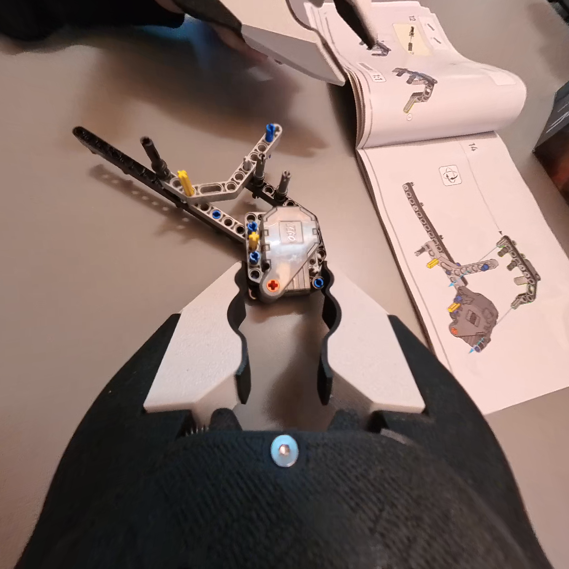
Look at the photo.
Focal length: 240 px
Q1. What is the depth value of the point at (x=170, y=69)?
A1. The point at (x=170, y=69) sits about 198 millimetres away.

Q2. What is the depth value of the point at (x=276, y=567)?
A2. The point at (x=276, y=567) sits about 37 millimetres away.

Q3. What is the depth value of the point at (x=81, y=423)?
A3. The point at (x=81, y=423) sits about 58 millimetres away.

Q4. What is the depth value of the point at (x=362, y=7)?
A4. The point at (x=362, y=7) sits about 126 millimetres away.

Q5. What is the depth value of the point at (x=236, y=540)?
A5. The point at (x=236, y=540) sits about 39 millimetres away.

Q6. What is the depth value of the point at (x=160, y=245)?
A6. The point at (x=160, y=245) sits about 155 millimetres away.

